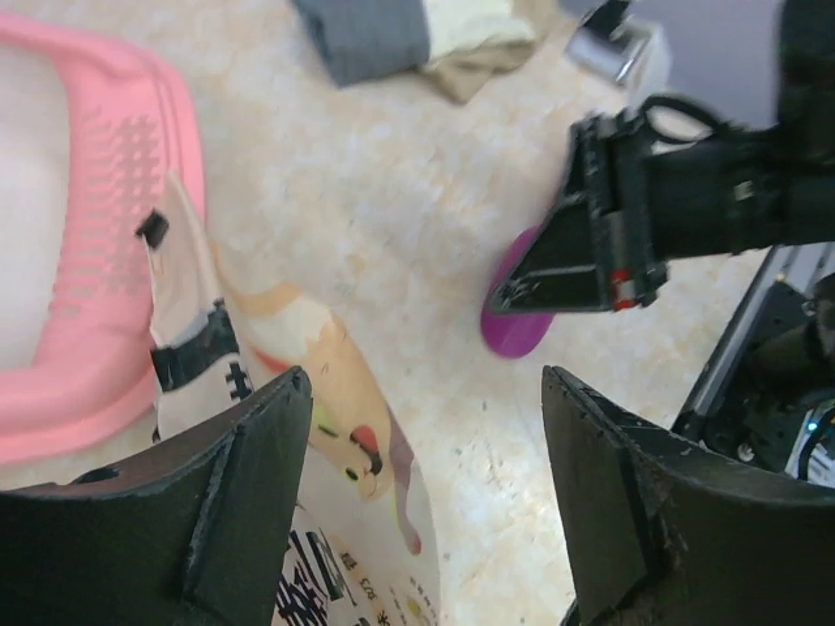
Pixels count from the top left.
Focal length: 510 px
Prompt: gripper to the salmon-pink litter box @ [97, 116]: go left or go right?
Response: Left

Prompt: For the grey cloth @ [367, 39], what's the left/right correction for the gripper? No need to be exact.
Response: 6 centimetres to the left

Prompt: how far ahead along the gripper direction is the salmon-pink litter box
No need to be exact.
Response: ~21 centimetres

Prompt: What's the approach-axis offset to the grey cloth from the fingertips? No need to be exact.
Response: ~39 centimetres

